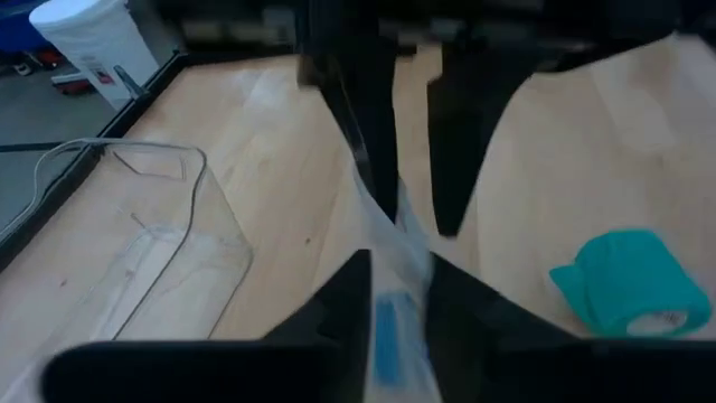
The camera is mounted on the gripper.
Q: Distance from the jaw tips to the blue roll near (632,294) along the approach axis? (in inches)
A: 2.8 in or so.
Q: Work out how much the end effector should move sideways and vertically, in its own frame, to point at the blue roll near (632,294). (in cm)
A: Shift 13.9 cm right and 5.9 cm down.
